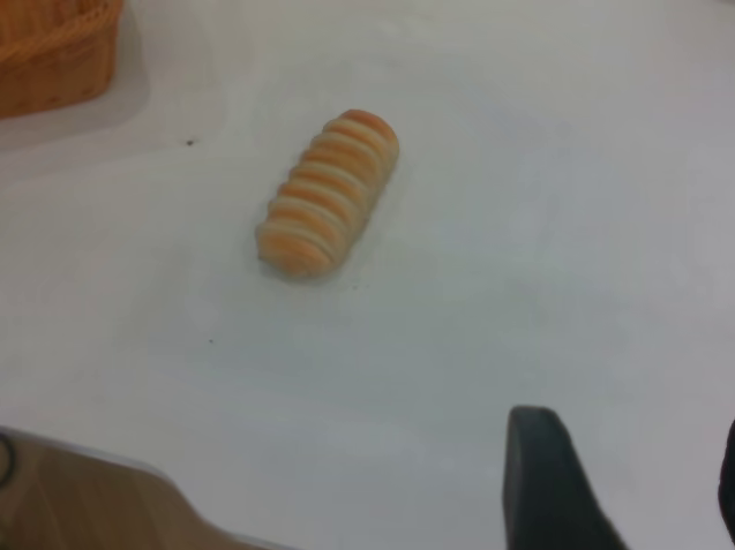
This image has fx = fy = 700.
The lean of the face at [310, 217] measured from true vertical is 83 deg.
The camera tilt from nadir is 32 deg.
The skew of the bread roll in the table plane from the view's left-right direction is 65 deg.
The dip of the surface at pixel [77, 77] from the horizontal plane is 73 deg.
